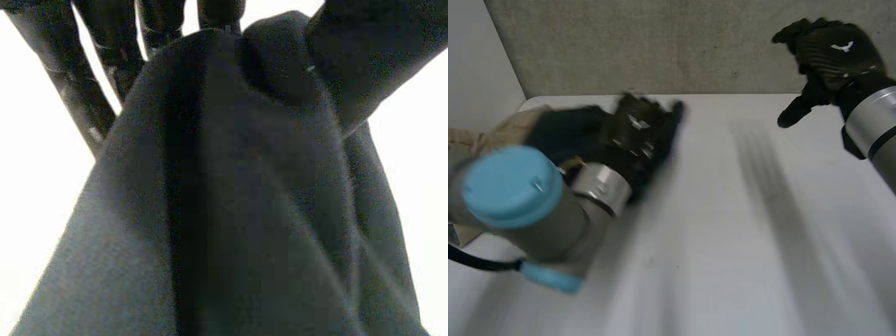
Less than 11 inches between the lens and pixel (19,67)? Reply YES or NO.

NO.

When you look at this picture and think about how far things are from the camera, which would you say is nearer, pixel (407,153) or pixel (3,200)?

Pixel (407,153).

Camera-to-pixel (404,201) range?

15.6 inches.

